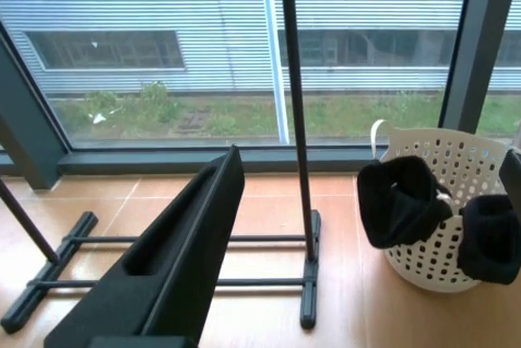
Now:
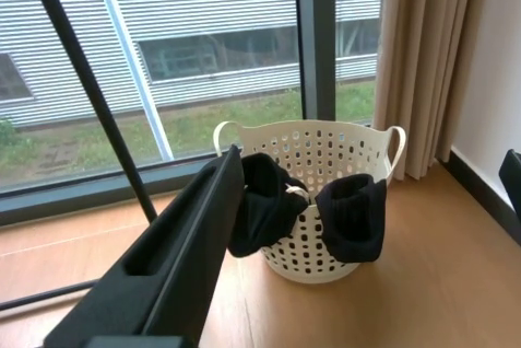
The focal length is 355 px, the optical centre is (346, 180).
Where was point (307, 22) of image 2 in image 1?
[467, 28]
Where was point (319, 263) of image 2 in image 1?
[443, 272]
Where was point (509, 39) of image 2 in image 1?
out of view
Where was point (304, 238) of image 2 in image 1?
[437, 244]
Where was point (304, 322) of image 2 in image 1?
[421, 327]
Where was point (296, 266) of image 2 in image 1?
[419, 269]
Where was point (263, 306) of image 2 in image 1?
[382, 302]
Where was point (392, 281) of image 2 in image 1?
[513, 308]
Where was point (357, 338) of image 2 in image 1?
out of view
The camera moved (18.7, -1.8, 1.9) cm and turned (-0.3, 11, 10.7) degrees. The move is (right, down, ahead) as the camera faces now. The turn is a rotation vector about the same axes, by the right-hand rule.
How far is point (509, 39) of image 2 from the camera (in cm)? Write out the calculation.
Same point in image 1: out of view, so can't triangulate
Depth ≈ 106.8 cm
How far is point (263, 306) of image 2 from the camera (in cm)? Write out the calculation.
Same point in image 1: (382, 302)
Lens distortion: small
Corrected for the turn = (382, 302) rotated by (0.3, -11, -10.7) degrees = (336, 297)
Parallax in x = 336 − 263 = 73 px
Pixels from centre = 336 − 346 = -10 px
Depth = (focal length × move right − pixels from centre × move ahead) / parallax = (355 × 18.7 − (-10) × 1.9) / 73 = (6638.5 − (-19)) / 73 = 6657.5 / 73 = 91.2 cm
